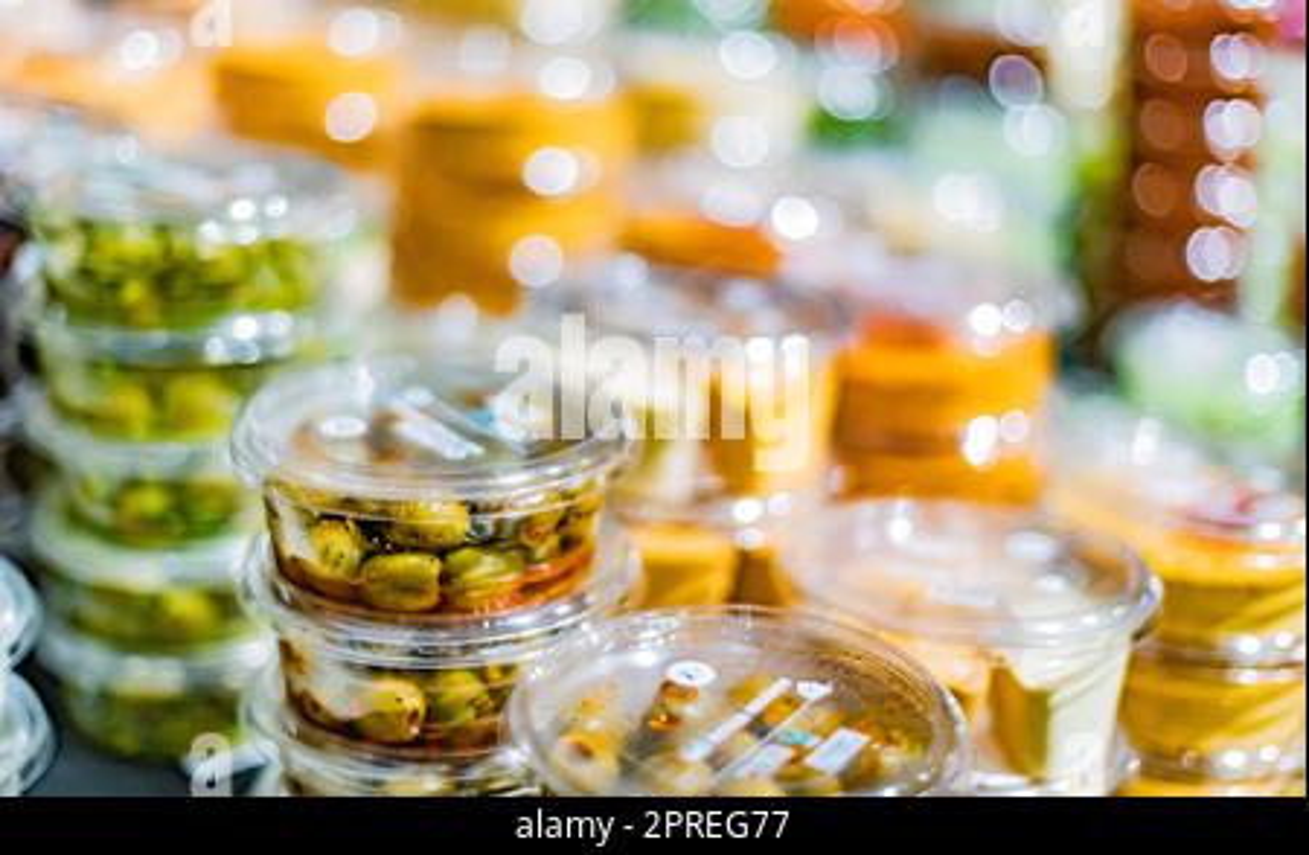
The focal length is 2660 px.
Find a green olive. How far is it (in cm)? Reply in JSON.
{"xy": [402, 583], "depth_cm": 77.6}
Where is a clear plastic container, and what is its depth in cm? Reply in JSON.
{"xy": [737, 713], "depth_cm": 75.2}
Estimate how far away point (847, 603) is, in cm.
83.8
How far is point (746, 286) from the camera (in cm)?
103.0
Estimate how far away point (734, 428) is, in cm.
91.4
